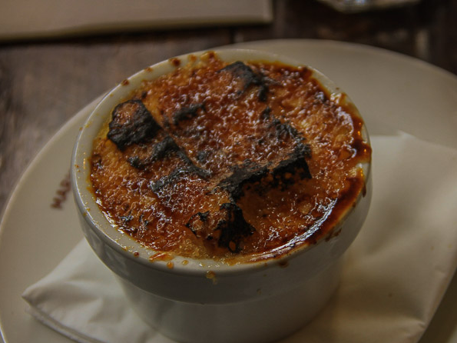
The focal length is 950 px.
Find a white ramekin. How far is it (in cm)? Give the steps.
Location: (214, 282)
Endpoints: (74, 155), (309, 319)
Apparent size = √((309 − 74)² + (319 − 155)²) = 287 px
True size ≈ 8.8 cm
Depth = focal length × true size ÷ apparent size = 950 × 8.8 ÷ 287 = 29.1 cm
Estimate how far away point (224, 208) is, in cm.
28.0
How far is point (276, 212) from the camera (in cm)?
28.8
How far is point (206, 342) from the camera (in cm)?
30.9
